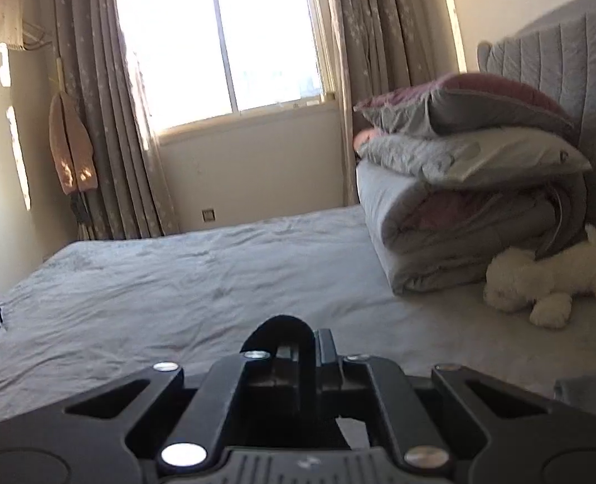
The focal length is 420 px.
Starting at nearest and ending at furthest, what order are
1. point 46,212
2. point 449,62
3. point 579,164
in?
point 579,164 → point 449,62 → point 46,212

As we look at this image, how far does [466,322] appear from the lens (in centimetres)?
71.6

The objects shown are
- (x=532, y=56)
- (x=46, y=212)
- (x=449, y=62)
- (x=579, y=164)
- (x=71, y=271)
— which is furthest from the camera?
(x=46, y=212)

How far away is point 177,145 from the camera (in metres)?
2.700

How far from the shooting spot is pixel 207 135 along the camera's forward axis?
267.7 centimetres

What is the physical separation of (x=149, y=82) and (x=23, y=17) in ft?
3.762

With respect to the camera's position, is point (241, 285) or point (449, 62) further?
point (449, 62)

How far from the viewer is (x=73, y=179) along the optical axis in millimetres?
2437

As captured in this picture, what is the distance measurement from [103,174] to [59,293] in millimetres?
1565

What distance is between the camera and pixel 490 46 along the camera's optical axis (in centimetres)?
138.4

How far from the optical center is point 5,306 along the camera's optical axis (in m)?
1.252

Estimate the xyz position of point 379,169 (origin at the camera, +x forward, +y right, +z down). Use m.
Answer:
(1.169, 0.236, -0.208)

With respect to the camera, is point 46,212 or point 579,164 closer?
point 579,164

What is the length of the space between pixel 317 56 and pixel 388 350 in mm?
2363

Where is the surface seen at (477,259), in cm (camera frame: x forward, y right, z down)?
(84.6, 39.1, 3.9)

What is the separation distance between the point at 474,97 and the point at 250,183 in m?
2.095

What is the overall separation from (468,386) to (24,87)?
3.121 meters

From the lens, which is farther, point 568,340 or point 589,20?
point 589,20

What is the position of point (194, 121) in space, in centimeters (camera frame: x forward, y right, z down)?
(271.0, -71.1, -82.8)

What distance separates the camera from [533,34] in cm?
104.4

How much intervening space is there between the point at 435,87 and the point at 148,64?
2.436 m

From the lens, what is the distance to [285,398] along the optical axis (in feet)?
0.300

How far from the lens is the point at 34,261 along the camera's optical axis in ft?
7.595
